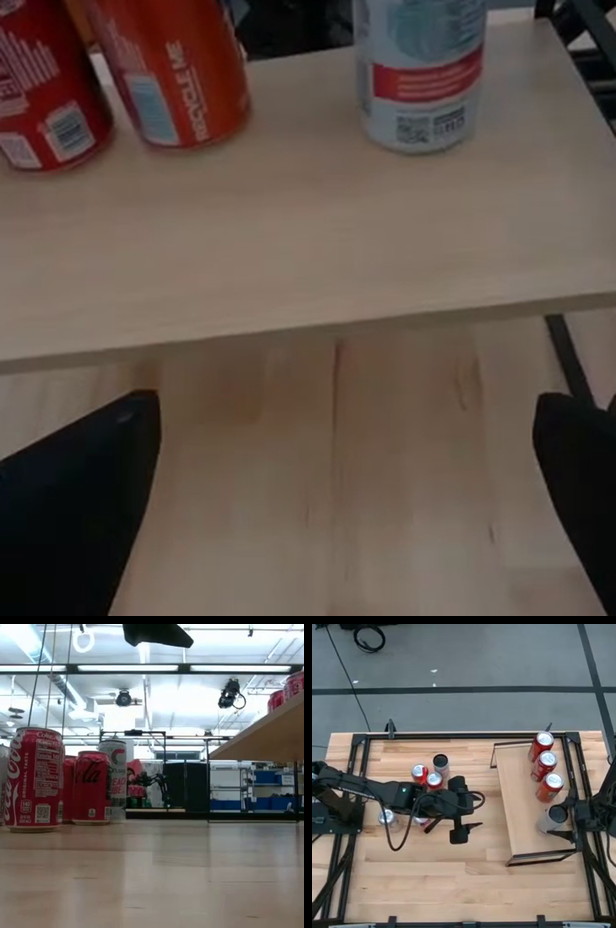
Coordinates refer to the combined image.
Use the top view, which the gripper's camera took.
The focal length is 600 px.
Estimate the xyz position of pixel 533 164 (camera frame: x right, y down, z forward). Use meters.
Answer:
(0.104, -0.066, 0.281)

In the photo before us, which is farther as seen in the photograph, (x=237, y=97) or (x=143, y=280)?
(x=237, y=97)

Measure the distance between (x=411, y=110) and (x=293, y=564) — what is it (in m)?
0.24

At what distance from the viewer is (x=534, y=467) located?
0.34 m

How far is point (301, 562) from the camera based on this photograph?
0.33 m

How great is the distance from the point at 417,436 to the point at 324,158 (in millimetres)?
172

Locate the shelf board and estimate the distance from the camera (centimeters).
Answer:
[416, 211], 27.3 centimeters

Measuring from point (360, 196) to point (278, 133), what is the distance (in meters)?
0.07

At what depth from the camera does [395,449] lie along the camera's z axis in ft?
1.17

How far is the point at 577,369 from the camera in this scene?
0.37m

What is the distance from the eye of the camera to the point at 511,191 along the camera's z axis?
0.27 m

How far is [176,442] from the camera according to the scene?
0.38 meters

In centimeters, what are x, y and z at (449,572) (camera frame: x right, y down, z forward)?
(7.4, 13.8, 31.3)

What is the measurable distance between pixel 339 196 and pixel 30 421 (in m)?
0.27

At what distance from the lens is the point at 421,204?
275 mm

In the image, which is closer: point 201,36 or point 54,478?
point 54,478

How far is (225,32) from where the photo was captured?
0.28m
